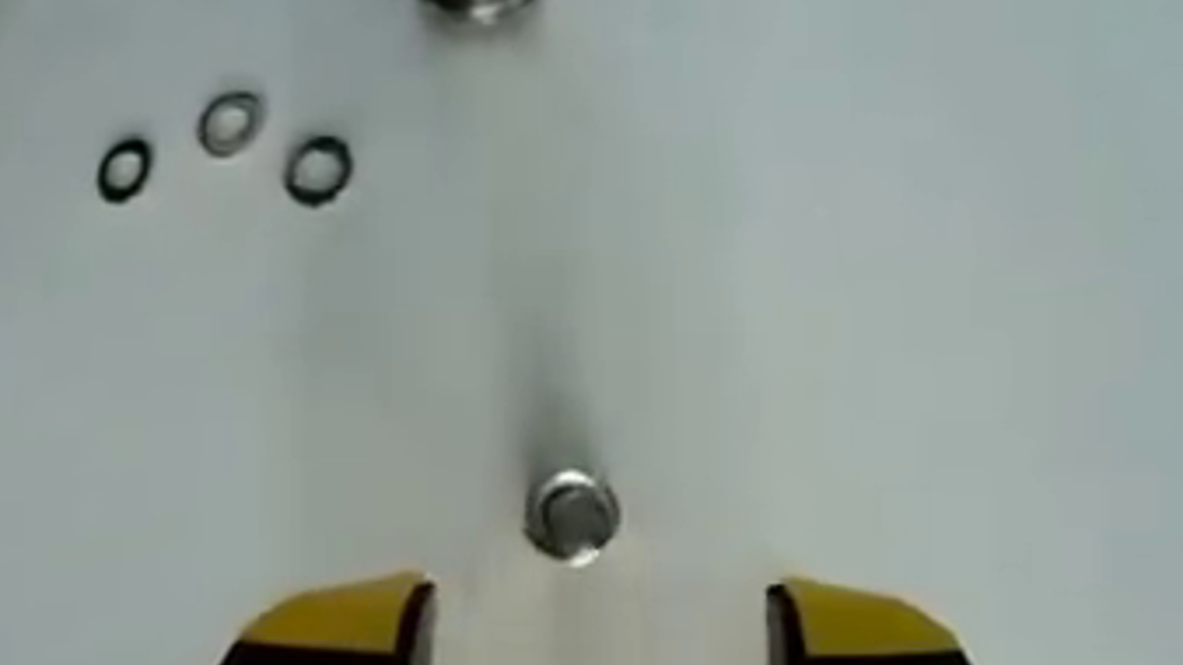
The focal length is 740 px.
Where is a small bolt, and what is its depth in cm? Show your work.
Position in the image: (572, 516)
Endpoints: (526, 516), (621, 516)
Apparent size = 621 − 526 = 95 px
True size ≈ 2.0 cm
Distance = focal length × true size / apparent size = 740 × 2.0 / 95 = 15.6 cm
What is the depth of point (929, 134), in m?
0.183
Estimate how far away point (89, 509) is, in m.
0.149
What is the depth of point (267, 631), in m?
0.086
